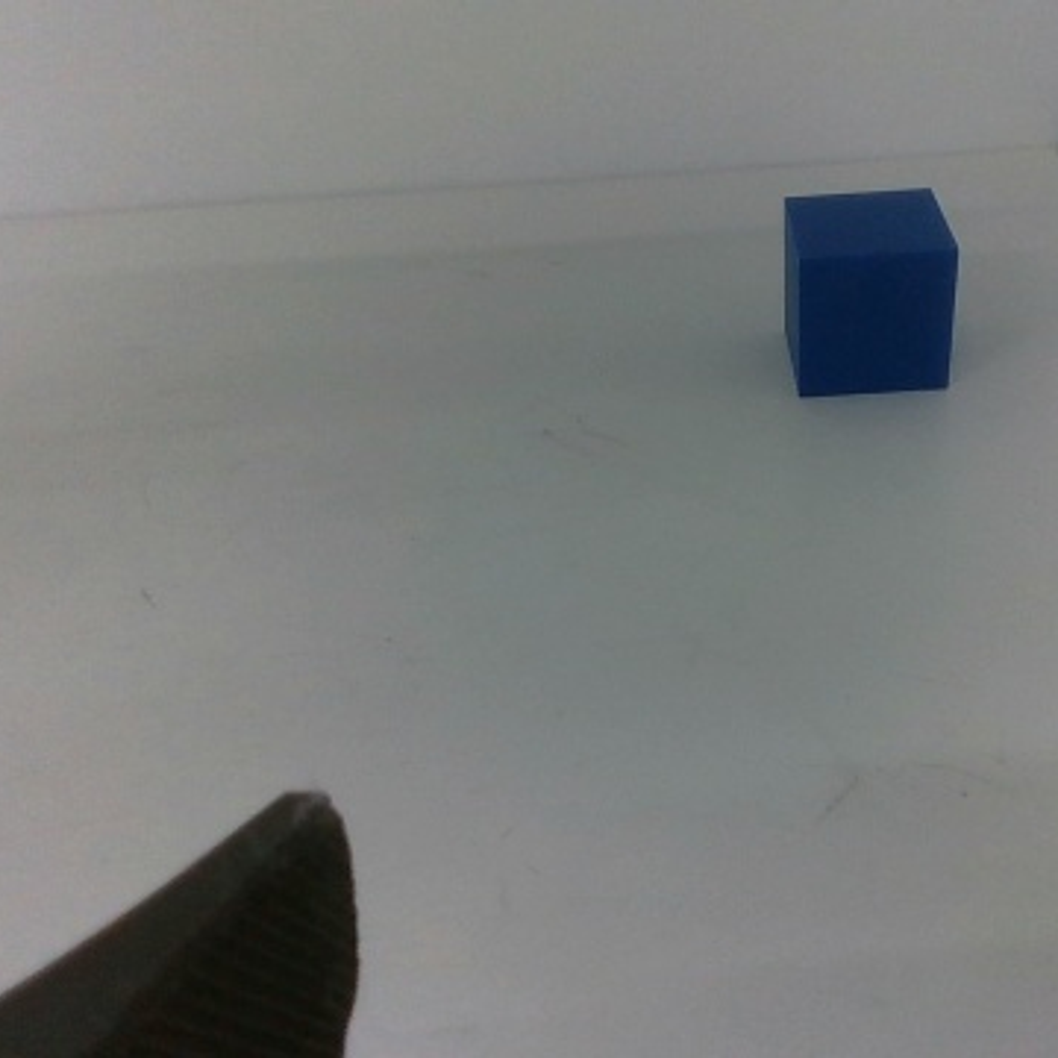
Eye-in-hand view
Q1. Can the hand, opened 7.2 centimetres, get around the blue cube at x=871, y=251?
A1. yes

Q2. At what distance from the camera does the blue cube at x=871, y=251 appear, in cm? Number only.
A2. 42.2

